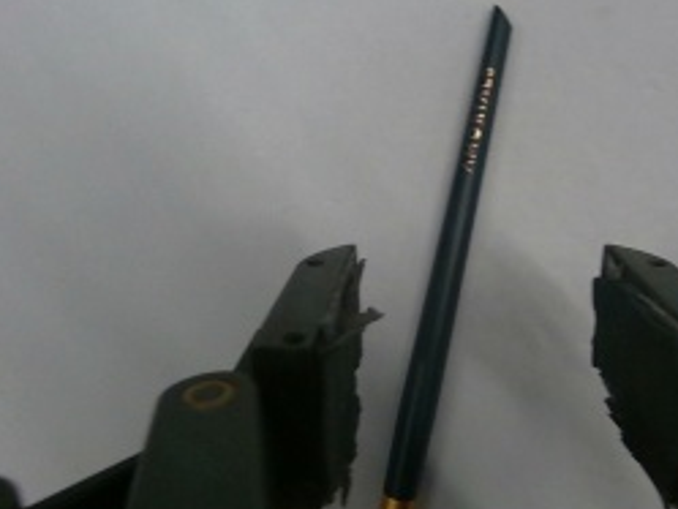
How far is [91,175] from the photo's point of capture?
0.147 metres

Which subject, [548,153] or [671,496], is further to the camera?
[548,153]

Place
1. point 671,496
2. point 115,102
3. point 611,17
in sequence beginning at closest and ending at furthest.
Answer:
1. point 671,496
2. point 611,17
3. point 115,102

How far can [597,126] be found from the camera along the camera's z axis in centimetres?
12.6

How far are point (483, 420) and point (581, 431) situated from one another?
0.86 inches

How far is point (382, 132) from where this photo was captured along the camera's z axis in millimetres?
135

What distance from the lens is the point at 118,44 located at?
5.78 inches

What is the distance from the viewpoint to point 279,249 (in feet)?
0.453

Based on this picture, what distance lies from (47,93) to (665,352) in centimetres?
14.4

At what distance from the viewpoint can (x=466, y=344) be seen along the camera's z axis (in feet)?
0.425

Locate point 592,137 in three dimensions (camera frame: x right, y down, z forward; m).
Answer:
(0.056, -0.026, 0.126)

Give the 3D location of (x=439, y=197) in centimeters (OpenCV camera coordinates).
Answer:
(2.3, -1.3, 13.2)

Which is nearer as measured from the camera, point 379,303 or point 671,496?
point 671,496

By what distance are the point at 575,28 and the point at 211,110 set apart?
0.279 ft

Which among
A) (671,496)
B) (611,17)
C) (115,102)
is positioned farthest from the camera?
(115,102)

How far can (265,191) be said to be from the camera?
13.9cm

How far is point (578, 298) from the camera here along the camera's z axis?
0.411 feet

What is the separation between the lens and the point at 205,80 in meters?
0.143

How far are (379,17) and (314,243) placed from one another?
0.054 meters

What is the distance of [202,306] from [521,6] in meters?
0.099

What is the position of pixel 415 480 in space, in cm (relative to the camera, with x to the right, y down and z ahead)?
(1.7, 4.9, 12.7)

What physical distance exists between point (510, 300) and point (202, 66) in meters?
0.089

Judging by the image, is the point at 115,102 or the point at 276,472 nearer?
the point at 276,472
